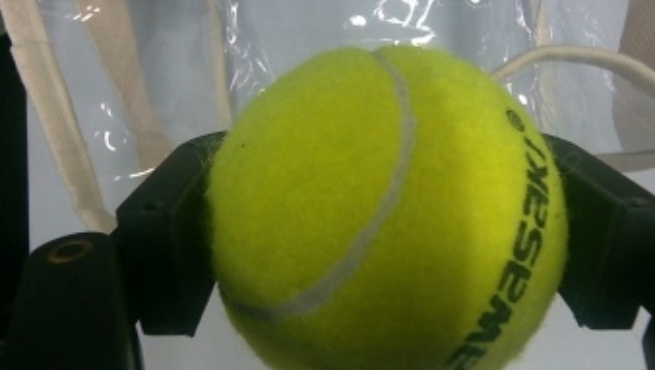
- How far apart are the surface at (405, 219) and the surface at (10, 26) in real space, point to point?
- about 159 millimetres
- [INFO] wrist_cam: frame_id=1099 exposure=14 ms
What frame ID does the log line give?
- Frame ID 1099.
- In three-dimensional space, how far apart are the surface at (80, 121) and the point at (398, 2)?
- about 262 millimetres
- The point at (398, 2) — depth?
- about 318 millimetres
- How far would I have to move to get from the surface at (43, 138) to the ball at (388, 221) in a straight line?
- about 355 millimetres
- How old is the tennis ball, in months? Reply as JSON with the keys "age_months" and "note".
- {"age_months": null, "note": "The ball's age can't be told from the photo."}
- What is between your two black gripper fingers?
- A yellow-green tennis ball is between my two black gripper fingers.
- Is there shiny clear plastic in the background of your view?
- Yes, shiny clear plastic is visible in the background.
